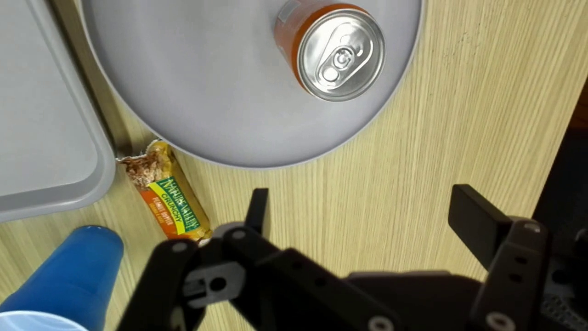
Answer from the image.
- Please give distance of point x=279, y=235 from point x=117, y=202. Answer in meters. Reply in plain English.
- The real-world distance between point x=279, y=235 and point x=117, y=202 is approximately 0.179 meters.
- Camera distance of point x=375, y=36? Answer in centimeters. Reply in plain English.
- The range from the camera to point x=375, y=36 is 19.4 centimeters.
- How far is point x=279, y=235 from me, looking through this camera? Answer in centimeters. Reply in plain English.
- Measured from the camera, point x=279, y=235 is 39.9 centimeters away.
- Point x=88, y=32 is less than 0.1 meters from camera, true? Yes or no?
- No
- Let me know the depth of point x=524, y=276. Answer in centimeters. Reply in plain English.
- Point x=524, y=276 is at a depth of 8.2 centimeters.
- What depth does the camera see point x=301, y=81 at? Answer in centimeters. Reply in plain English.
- The range from the camera to point x=301, y=81 is 20.1 centimeters.
